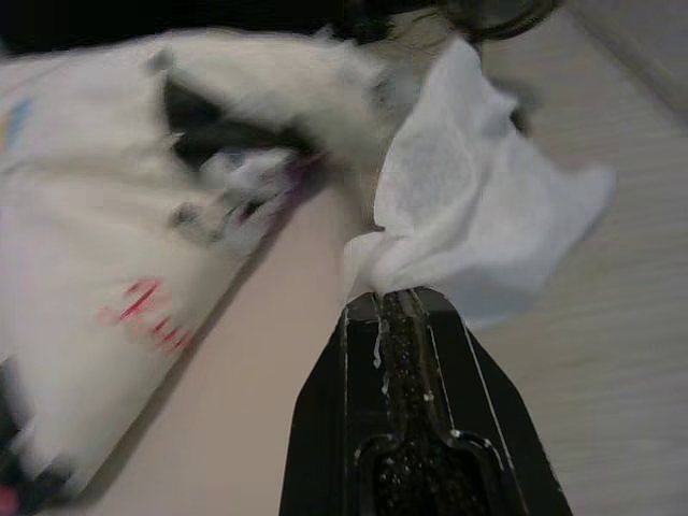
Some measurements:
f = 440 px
Tell me which of point (624,348) and the crumpled white tissue seen at (472,215) is more distant from the lens. -> Point (624,348)
How far would I have to move to get from the crumpled white tissue seen at (472,215) to point (634,407) in a straight line? Round it. -> Roughly 35 inches
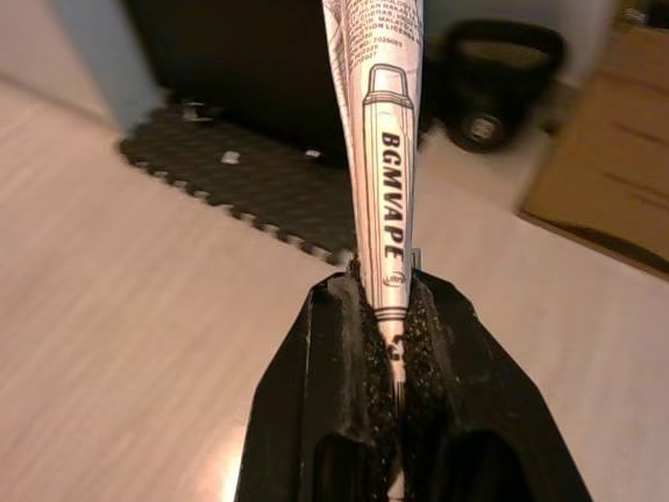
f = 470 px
Tell me which of point (633,363) and the flattened white wrapper seen at (377,120) is more distant from the lens. -> Point (633,363)
How far would I have to move to get from point (633,363) to the flattened white wrapper seen at (377,120) in a straight line? Round it. -> Roughly 35 inches
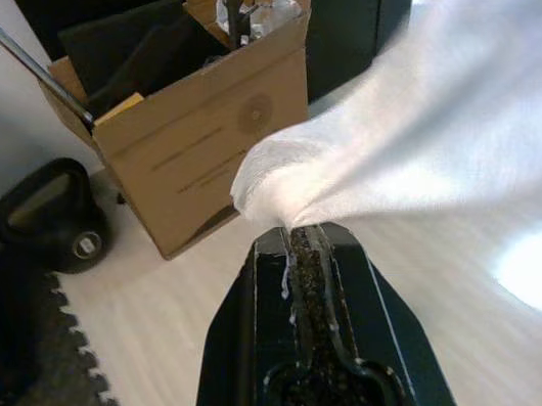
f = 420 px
Tell me which of point (211,33) and point (257,170) is more distant from the lens. -> Point (211,33)
How far would I have to move to get from point (298,170) to point (211,33) in a straight line? Round it. -> Roughly 35 inches
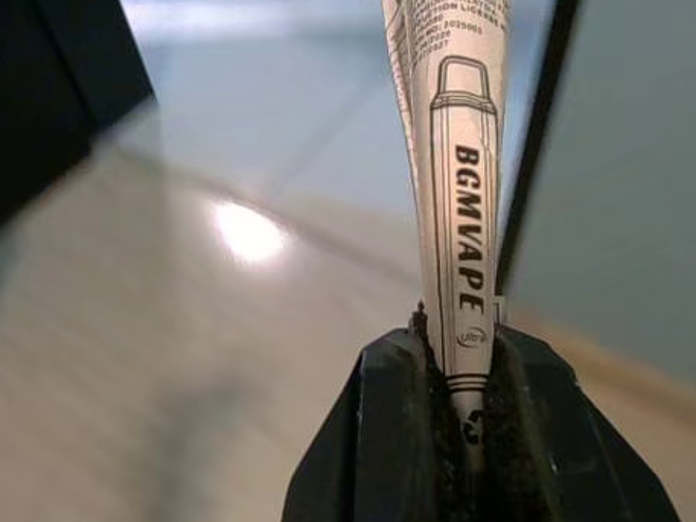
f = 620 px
Tell me which of the folded printed leaflet seen at (453,114) and point (221,353) is more distant from the lens. -> Point (221,353)
How far would I have to move to get from point (625,367) to the folded printed leaflet seen at (453,114) in a straight line? Round it. -> Roughly 33 inches
